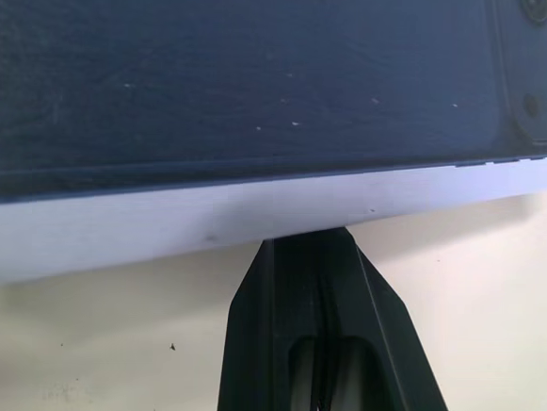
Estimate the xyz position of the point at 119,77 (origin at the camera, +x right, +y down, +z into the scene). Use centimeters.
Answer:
(-2.9, -2.4, 6.8)

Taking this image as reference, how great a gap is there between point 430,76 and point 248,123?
0.191 feet

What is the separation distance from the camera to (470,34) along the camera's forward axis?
0.111m

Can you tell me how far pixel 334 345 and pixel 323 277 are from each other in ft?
0.041

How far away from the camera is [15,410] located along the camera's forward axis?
0.095m

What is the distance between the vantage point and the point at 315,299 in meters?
0.068

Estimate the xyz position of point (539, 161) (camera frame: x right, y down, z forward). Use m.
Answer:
(0.078, -0.013, 0.108)

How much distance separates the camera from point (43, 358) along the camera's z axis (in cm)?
9.8

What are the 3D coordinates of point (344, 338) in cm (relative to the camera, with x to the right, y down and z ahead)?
(1.2, 2.2, 6.2)

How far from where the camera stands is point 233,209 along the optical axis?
6.9 cm

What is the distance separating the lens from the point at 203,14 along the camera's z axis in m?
0.072

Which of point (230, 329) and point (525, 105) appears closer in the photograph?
point (230, 329)

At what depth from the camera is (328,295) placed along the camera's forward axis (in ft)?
0.223

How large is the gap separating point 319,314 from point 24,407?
0.283 ft

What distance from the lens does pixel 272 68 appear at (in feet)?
0.261

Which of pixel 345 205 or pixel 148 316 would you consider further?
pixel 148 316

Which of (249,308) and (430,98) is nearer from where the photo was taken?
(249,308)

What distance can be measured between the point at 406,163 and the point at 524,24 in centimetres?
7.6

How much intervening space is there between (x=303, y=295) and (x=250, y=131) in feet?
0.115

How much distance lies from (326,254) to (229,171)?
26 millimetres

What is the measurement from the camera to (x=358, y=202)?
0.077m
